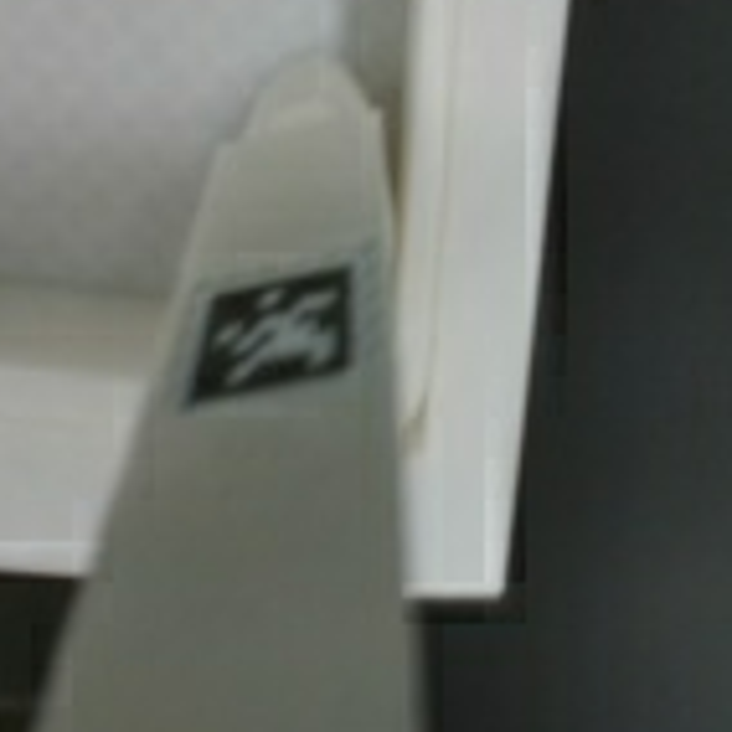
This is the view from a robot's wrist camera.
Is it the case that pixel [136, 337] is closer to the camera than the leg at [250, 585]? Yes or no?
No

Between pixel [306, 126] and pixel [481, 2], which is at greater depth?
Pixel [481, 2]

Let me know the depth of pixel [574, 476].
21.1 cm

Depth reading at pixel [461, 203]?
16.6 cm

Pixel [579, 724] vs pixel [332, 18]: is the first one farther from the camera? Yes or no?
Yes

What's the as-the-crow-flies distance from pixel [574, 476] to the leg at [250, 585]?
15.0 cm

